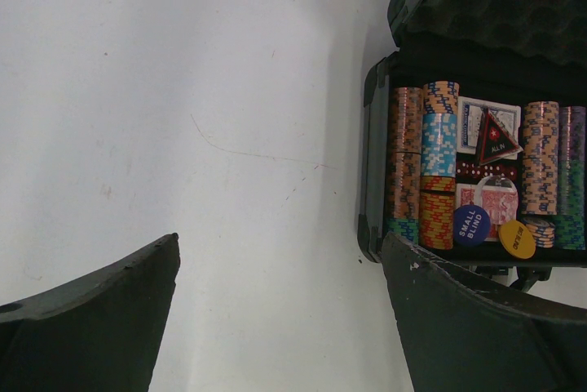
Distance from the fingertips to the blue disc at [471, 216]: 322 millimetres.
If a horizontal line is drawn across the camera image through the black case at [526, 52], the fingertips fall below it.
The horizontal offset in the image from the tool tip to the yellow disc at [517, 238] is 274 millimetres right.
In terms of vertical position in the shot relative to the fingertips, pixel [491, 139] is further up.
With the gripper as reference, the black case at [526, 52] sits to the right.
